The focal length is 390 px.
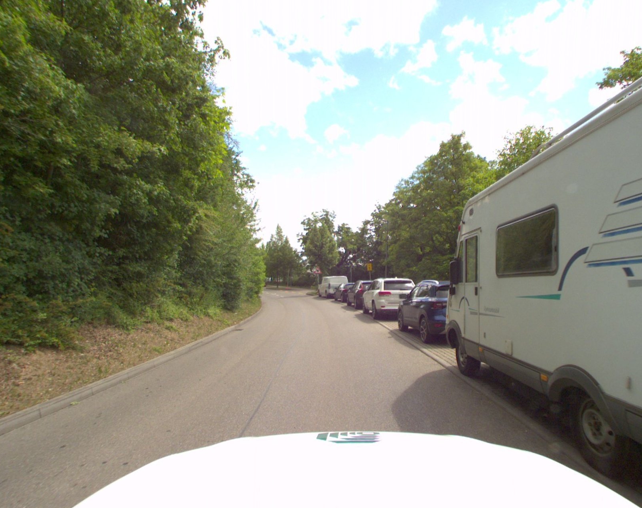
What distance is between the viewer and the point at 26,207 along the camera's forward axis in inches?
257

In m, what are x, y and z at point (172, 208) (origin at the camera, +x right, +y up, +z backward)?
(-4.03, 1.20, -11.08)

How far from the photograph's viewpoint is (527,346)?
3.72 metres

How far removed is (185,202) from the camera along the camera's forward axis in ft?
43.3

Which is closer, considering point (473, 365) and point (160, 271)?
point (473, 365)

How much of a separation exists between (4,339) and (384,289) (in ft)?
39.4

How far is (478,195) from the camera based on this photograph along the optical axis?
5175 millimetres

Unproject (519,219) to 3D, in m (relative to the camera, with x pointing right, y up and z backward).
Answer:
(2.13, 0.35, -4.02)

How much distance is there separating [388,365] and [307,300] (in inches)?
1089

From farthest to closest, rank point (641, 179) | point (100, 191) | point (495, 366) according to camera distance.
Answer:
point (100, 191) > point (495, 366) > point (641, 179)

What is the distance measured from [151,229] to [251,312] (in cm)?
1056

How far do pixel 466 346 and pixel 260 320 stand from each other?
45.9 feet

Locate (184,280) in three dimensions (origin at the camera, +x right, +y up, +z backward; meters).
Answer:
(-4.89, -0.98, -14.30)

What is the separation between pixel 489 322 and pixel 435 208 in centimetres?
2507

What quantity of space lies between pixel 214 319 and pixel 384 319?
672 cm

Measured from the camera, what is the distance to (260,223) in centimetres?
1856

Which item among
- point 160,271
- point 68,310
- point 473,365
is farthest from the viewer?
point 160,271

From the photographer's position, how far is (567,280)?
10.1 feet

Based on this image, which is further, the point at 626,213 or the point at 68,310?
the point at 68,310

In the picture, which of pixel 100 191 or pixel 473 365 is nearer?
pixel 473 365

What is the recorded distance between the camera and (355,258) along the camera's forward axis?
60543 millimetres

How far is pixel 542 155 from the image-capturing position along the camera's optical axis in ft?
11.8

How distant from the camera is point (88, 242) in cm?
820
